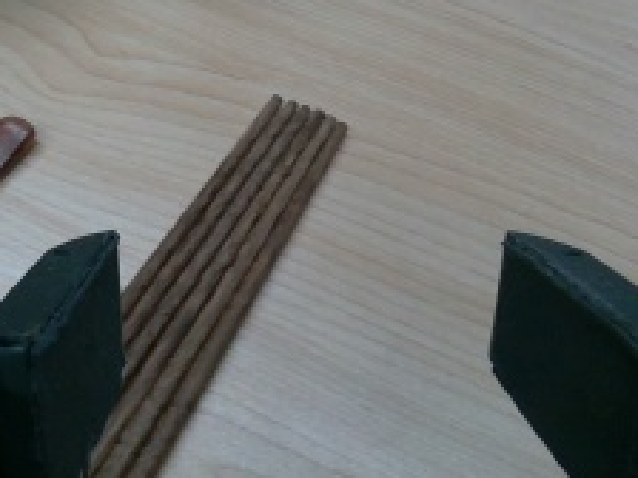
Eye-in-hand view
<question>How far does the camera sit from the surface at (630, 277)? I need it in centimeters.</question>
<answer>~20.4 centimeters</answer>
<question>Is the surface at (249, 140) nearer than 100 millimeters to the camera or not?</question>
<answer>No</answer>
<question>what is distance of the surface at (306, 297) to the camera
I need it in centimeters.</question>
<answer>~18.9 centimeters</answer>
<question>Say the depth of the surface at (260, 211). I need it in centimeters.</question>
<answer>~20.0 centimeters</answer>
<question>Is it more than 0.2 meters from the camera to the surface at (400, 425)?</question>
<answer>No</answer>
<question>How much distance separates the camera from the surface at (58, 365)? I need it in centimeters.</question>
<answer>~7.0 centimeters</answer>
